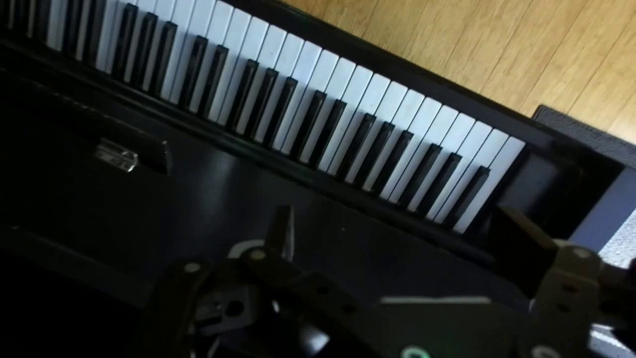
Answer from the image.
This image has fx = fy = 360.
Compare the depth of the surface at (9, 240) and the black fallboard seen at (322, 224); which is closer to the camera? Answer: the surface at (9, 240)
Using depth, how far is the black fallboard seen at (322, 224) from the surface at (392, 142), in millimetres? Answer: 143 millimetres
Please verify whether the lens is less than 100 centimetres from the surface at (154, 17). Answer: yes
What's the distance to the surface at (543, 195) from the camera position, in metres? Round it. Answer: 0.47 metres
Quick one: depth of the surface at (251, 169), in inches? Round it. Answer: 18 inches
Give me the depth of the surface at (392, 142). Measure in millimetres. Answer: 477 millimetres
